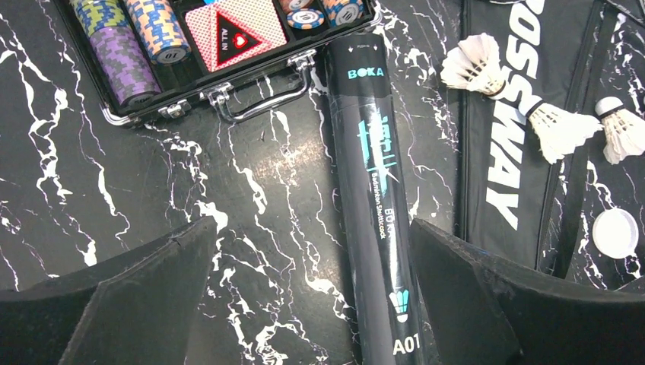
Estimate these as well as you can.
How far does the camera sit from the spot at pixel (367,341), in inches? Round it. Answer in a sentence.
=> The spot at pixel (367,341) appears at a camera distance of 13 inches.
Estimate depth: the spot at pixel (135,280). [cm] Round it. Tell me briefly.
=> The depth of the spot at pixel (135,280) is 9 centimetres.
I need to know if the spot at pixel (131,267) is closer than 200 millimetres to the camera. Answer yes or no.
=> Yes.
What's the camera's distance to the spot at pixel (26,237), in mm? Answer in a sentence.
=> The range from the camera to the spot at pixel (26,237) is 322 millimetres.
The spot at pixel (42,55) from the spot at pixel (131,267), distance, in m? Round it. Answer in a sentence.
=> Measured in 3D, the distance from the spot at pixel (42,55) to the spot at pixel (131,267) is 0.37 metres.
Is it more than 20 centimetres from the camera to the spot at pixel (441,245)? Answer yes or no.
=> No.
